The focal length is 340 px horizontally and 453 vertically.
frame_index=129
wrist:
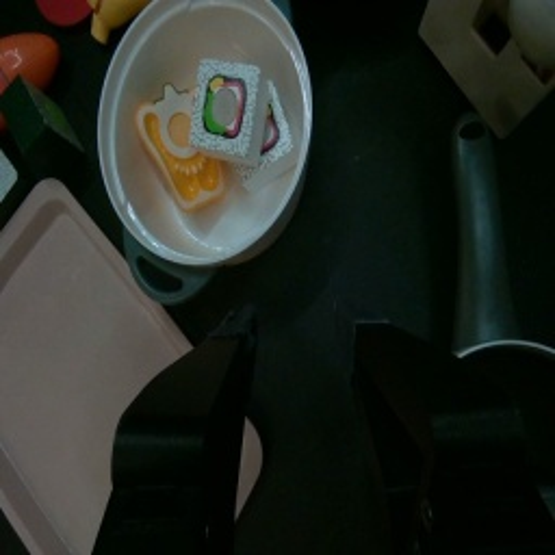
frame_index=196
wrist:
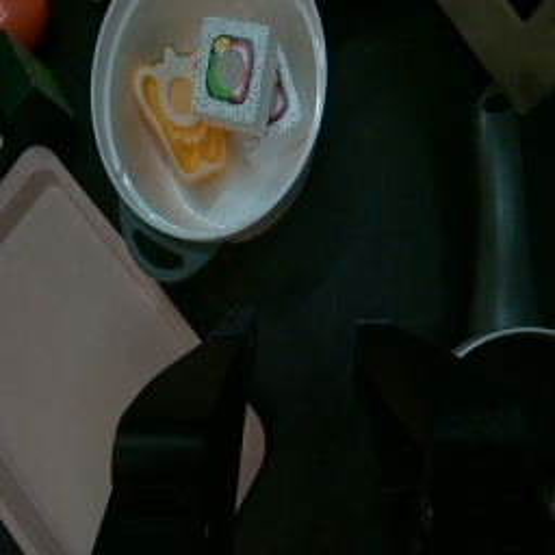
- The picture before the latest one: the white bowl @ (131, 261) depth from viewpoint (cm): 19.9
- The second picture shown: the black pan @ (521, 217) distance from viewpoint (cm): 17.6
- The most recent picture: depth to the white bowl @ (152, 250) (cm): 19.0
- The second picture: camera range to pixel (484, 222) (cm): 18.1
